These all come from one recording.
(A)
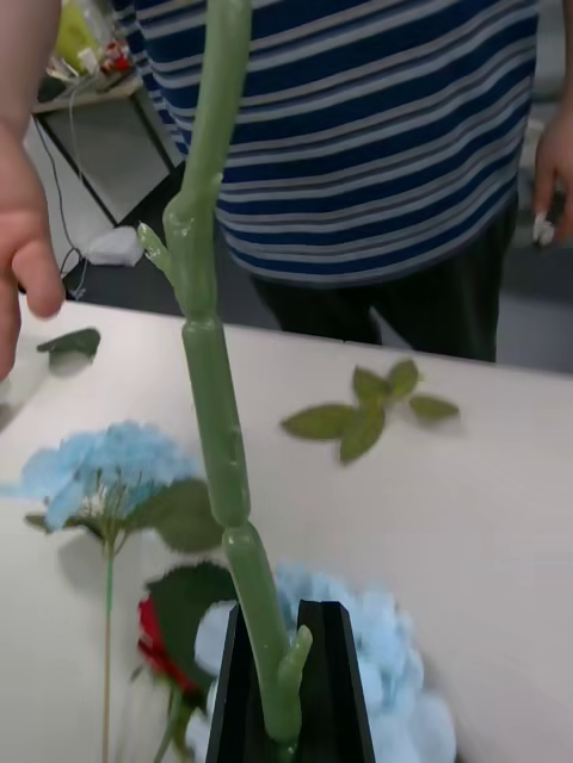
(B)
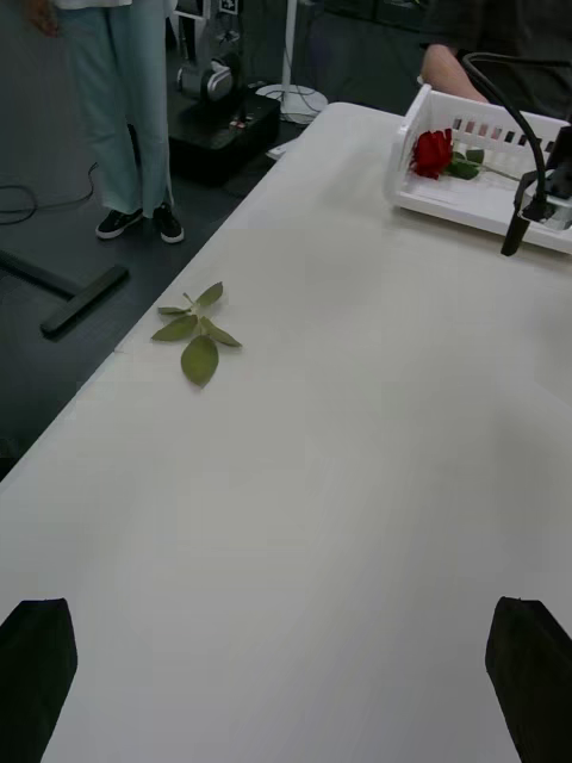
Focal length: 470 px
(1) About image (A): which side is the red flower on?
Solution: left
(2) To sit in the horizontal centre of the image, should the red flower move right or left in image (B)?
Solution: left
